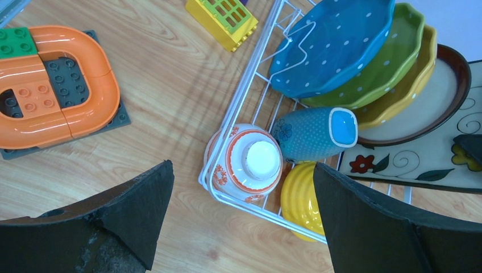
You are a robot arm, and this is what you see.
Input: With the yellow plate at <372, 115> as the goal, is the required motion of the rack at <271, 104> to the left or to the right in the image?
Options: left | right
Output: right
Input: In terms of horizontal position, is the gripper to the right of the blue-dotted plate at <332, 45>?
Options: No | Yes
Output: No
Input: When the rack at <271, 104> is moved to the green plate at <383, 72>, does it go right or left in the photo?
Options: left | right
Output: right
